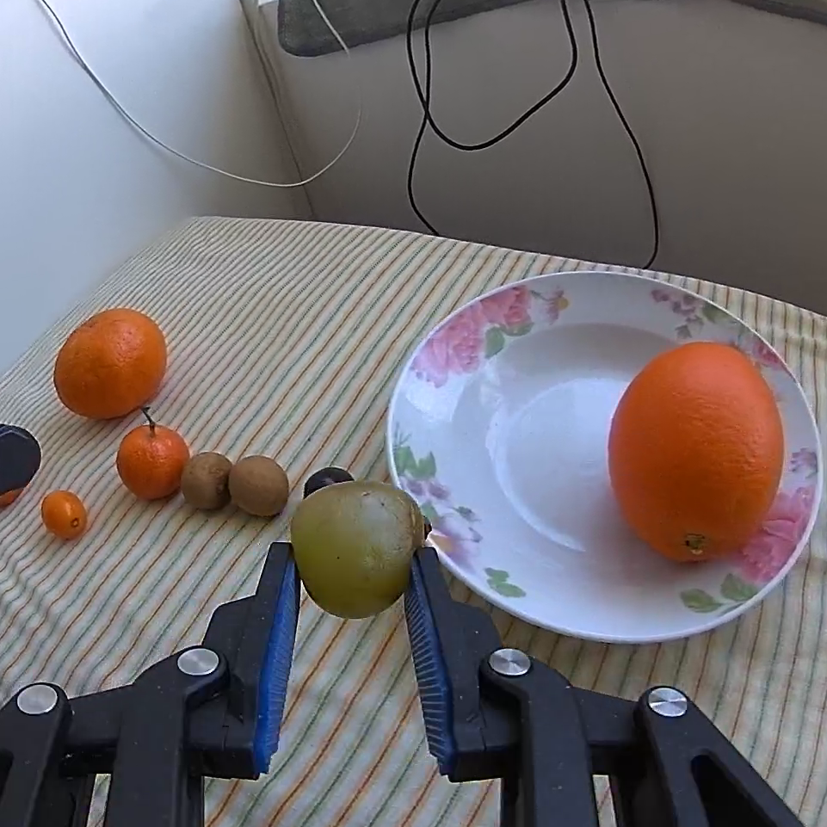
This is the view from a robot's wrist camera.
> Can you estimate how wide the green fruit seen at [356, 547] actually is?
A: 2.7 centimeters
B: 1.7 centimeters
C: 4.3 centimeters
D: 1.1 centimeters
A
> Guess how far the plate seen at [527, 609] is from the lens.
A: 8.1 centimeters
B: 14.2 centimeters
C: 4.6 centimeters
B
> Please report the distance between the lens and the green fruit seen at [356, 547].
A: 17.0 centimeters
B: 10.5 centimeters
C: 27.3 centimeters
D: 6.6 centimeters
B
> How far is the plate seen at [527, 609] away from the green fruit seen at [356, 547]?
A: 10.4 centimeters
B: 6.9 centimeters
B
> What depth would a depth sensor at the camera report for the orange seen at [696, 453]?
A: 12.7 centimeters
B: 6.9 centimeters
A
